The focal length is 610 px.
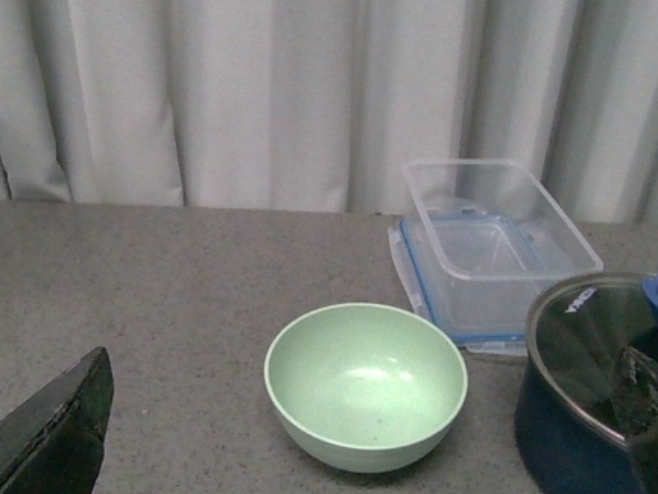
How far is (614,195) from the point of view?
688 mm

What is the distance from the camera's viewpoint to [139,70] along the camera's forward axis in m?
0.609

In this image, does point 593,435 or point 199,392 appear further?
point 199,392

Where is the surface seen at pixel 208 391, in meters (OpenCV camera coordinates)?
(-0.092, 0.110, 0.462)

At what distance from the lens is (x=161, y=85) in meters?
0.630

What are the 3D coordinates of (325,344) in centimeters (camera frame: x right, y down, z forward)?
(-0.3, 7.3, 46.0)

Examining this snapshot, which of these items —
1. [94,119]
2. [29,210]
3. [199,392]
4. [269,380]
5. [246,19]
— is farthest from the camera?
[29,210]

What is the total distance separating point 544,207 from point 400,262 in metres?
0.148

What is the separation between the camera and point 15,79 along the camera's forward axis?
0.607 m

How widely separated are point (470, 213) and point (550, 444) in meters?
0.341

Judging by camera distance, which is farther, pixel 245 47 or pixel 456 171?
pixel 456 171

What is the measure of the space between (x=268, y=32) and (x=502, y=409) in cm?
40.6

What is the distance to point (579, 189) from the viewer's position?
700 millimetres

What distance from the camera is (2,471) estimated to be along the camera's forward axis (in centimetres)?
7.2

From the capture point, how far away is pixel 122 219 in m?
0.689

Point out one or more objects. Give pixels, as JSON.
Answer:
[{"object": "glass lid", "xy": [584, 359]}, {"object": "clear plastic lidded box", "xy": [499, 233]}]

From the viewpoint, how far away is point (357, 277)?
1.948ft

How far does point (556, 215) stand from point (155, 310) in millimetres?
376
